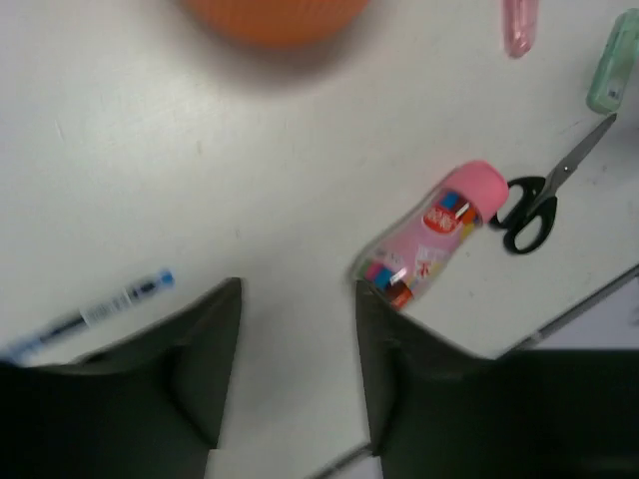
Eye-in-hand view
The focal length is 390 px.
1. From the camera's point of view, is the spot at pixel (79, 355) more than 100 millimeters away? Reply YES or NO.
YES
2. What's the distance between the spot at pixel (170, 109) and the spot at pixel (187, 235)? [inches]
Roughly 3.2 inches in a straight line.
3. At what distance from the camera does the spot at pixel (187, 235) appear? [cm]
The camera is 26.1 centimeters from the spot at pixel (187, 235).
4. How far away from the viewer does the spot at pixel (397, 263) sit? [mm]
Around 260 millimeters.
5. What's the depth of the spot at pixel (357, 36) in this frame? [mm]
The depth is 274 millimeters.
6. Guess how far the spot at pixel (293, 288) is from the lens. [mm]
The spot at pixel (293, 288) sits about 287 millimeters away.
